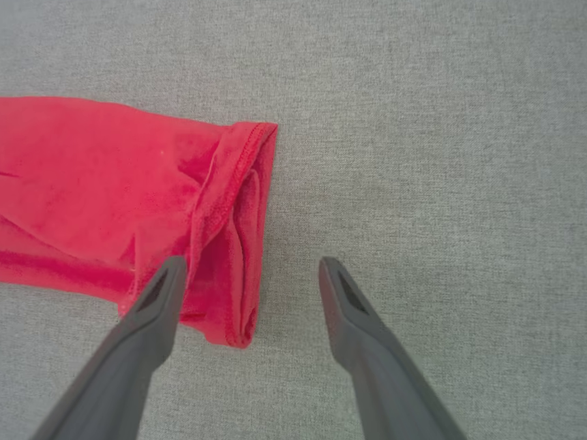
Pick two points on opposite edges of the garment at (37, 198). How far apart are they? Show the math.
Physical size ≈ 12.1 cm
Edges: (28, 284), (49, 98)
Size in the image = √((49 − 28)² + (284 − 98)²) = 187 px
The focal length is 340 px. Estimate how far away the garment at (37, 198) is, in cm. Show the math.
Distance from the camera = focal length × physical size ÷ size in the image = 340 × 12.1 ÷ 187 = 22.0 cm
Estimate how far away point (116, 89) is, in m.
0.23
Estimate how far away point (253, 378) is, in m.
0.17
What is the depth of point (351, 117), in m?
0.19
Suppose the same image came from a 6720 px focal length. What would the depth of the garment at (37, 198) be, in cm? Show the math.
Distance from the camera = focal length × physical size ÷ size in the image = 6720 × 12.1 ÷ 187 = 434.8 cm
